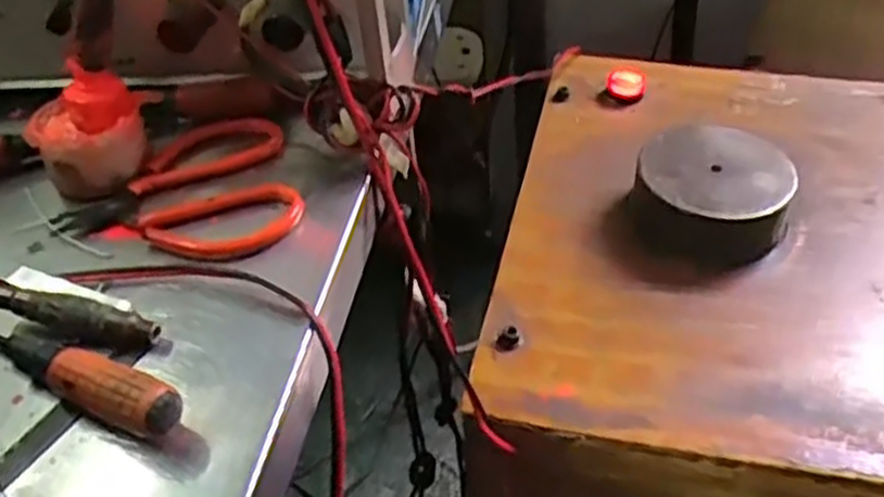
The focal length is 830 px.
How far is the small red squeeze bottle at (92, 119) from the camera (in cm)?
38.4
